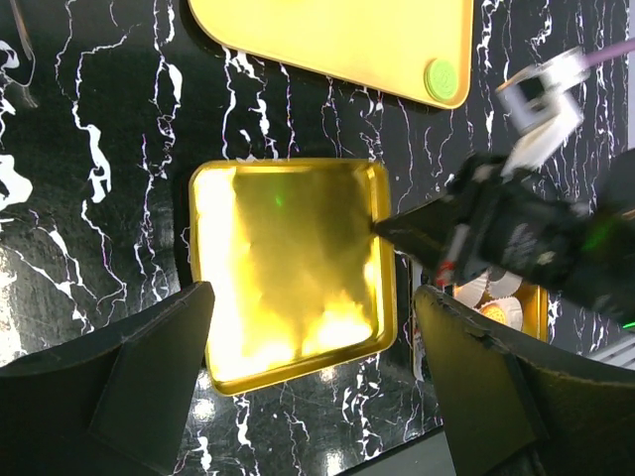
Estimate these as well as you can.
Which of point 531,111 and point 396,279 is at the front, depth-wise? Reply in plain English.

Point 531,111 is nearer.

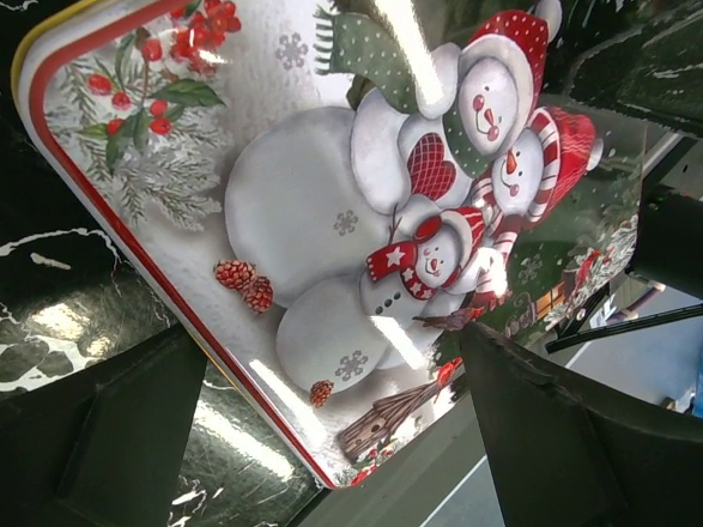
Which of point 117,339 and point 44,264 is at the front, depth-wise? Reply in plain English.

Point 44,264 is nearer.

